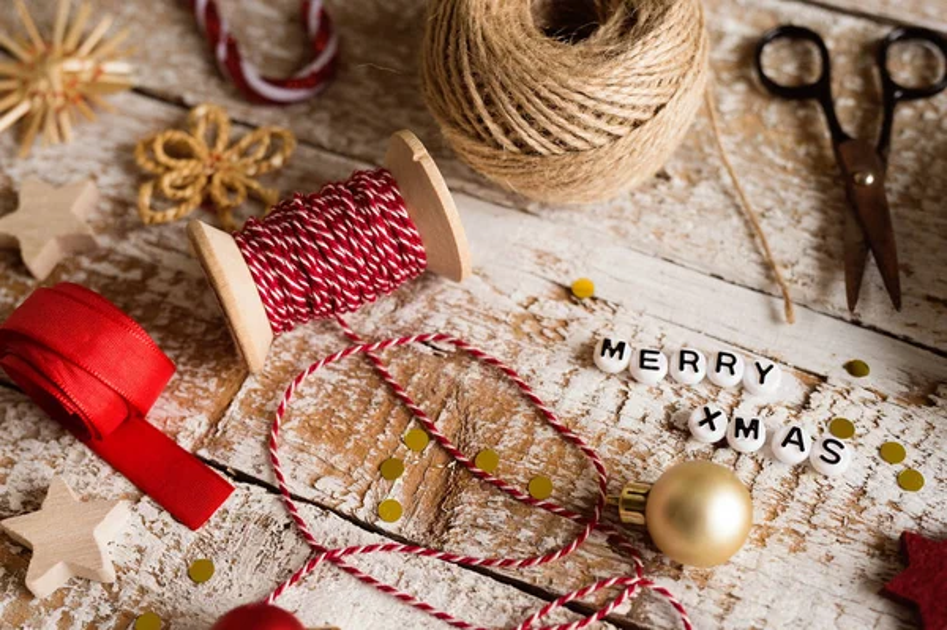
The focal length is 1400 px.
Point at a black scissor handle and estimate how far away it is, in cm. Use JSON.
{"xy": [804, 89], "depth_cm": 33.5}
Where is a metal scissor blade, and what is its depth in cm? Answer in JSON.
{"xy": [872, 210], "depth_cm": 31.5}
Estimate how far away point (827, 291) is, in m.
0.32
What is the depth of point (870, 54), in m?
0.34
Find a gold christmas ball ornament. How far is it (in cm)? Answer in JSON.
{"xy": [692, 512], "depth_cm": 27.5}
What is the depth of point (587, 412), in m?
0.30
